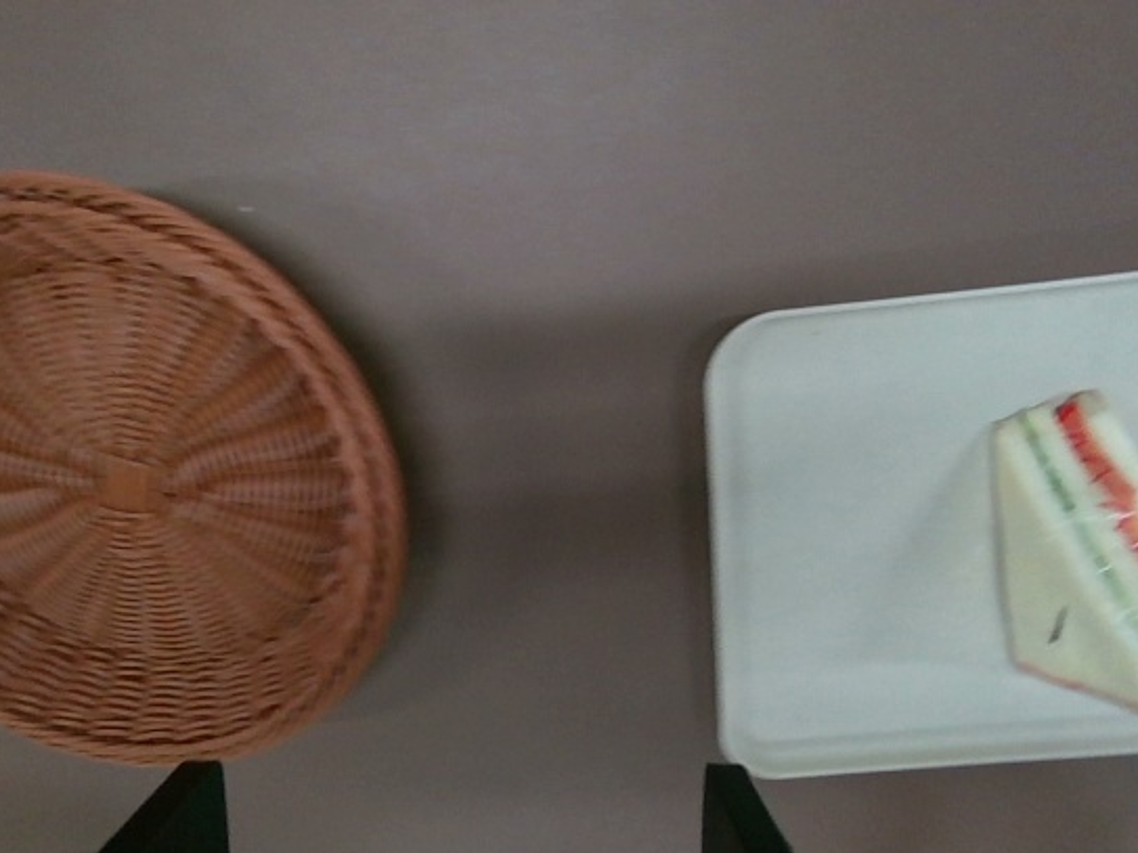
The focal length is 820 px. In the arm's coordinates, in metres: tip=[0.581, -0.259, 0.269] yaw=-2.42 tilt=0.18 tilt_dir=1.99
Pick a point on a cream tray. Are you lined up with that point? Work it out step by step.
Cream tray: pixel (841, 548)
Going straight down, the gripper lands at: (532, 442)
Gap right in the image ≈ 0.162 m
Gap up in the image ≈ -0.057 m
Image right, in the arm's axes = (cos(yaw), sin(yaw)) = (cos(-2.42), sin(-2.42)) = (-0.751, -0.661)
Image up, in the arm's axes = (-sin(yaw), cos(yaw)) = (0.661, -0.751)
Move = gap right · image right + gap up · image up = 0.162 · (-0.751, -0.661) + (-0.057) · (0.661, -0.751) = (-0.159, -0.064) m
Target = tip + move = (0.581, -0.259) + (-0.159, -0.064) = (0.422, -0.323) m
Distance to move = √((-0.159)² + (-0.064)²) = 0.171 m
Lined up (within 0.02 m)? 0.171 ≥ 0.02, so no
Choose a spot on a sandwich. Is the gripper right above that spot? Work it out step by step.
Sandwich: pixel (1090, 556)
Going straight down, the gripper lands at: (532, 442)
Gap right in the image ≈ 0.253 m
Gap up in the image ≈ -0.038 m
Image right, in the arm's axes = (cos(yaw), sin(yaw)) = (cos(-2.42), sin(-2.42)) = (-0.751, -0.661)
Image up, in the arm's axes = (-sin(yaw), cos(yaw)) = (0.661, -0.751)
Move = gap right · image right + gap up · image up = 0.253 · (-0.751, -0.661) + (-0.038) · (0.661, -0.751) = (-0.215, -0.139) m
Target = tip + move = (0.581, -0.259) + (-0.215, -0.139) = (0.366, -0.398) m
Distance to move = √((-0.215)² + (-0.139)²) = 0.256 m
Lined up (within 0.02 m)? 0.256 ≥ 0.02, so no
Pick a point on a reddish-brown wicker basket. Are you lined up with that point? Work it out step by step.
Reddish-brown wicker basket: pixel (107, 462)
Going straight down, the gripper lands at: (532, 442)
Gap right in the image ≈ -0.217 m
Gap up in the image ≈ -0.006 m
Image right, in the arm's axes = (cos(yaw), sin(yaw)) = (cos(-2.42), sin(-2.42)) = (-0.751, -0.661)
Image up, in the arm's axes = (-sin(yaw), cos(yaw)) = (0.661, -0.751)
Move = gap right · image right + gap up · image up = -0.217 · (-0.751, -0.661) + (-0.006) · (0.661, -0.751) = (0.159, 0.148) m
Target = tip + move = (0.581, -0.259) + (0.159, 0.148) = (0.740, -0.111) m
Distance to move = √(0.159² + 0.148²) = 0.217 m
Lined up (within 0.02 m)? 0.217 ≥ 0.02, so no
